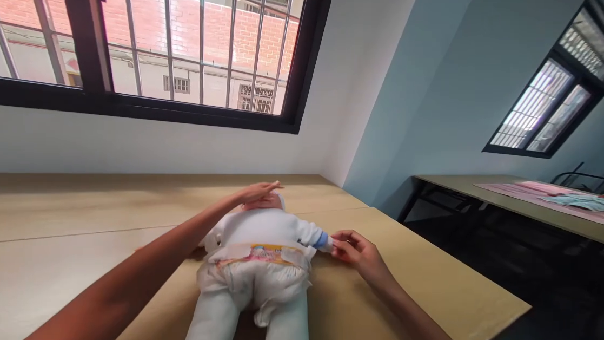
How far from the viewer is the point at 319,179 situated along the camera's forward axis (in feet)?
3.064

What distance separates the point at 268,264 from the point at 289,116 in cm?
73.9

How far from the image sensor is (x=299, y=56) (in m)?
0.687

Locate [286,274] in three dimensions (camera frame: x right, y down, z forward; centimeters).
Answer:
(-2.4, 19.5, 26.1)

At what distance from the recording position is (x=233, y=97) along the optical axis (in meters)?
4.976

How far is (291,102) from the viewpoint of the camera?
77.8cm

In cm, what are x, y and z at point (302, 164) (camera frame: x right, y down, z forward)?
(-0.2, -4.4, 92.5)

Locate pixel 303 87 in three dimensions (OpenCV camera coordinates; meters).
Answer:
(0.007, -0.489, 0.760)

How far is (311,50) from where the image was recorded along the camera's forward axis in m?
0.686

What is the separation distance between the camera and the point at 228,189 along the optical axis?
27.97 inches

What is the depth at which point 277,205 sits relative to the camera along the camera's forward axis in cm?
46.0

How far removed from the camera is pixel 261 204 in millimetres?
430

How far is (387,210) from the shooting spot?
1.405m
